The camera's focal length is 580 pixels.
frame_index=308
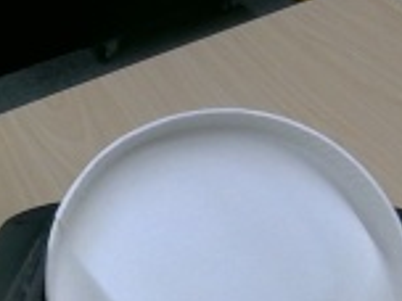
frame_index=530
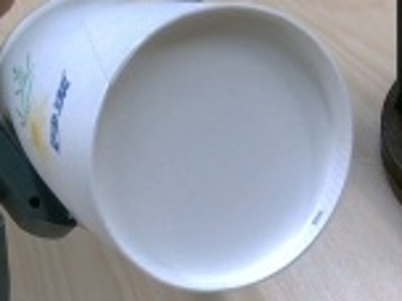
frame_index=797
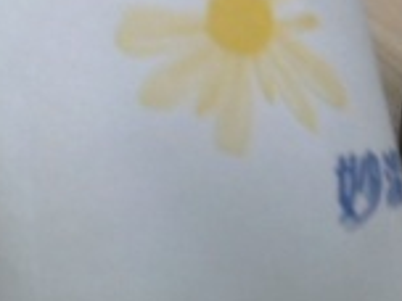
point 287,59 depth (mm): 70
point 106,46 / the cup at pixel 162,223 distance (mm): 21
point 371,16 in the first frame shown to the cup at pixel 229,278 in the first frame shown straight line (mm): 524
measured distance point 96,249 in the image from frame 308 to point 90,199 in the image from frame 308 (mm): 8
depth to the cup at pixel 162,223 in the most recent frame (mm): 66
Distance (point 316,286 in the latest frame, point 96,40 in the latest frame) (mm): 39
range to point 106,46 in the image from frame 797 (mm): 65
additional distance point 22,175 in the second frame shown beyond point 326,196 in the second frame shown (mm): 25
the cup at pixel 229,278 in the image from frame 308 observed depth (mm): 83
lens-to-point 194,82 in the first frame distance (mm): 510
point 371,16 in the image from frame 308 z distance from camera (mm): 563
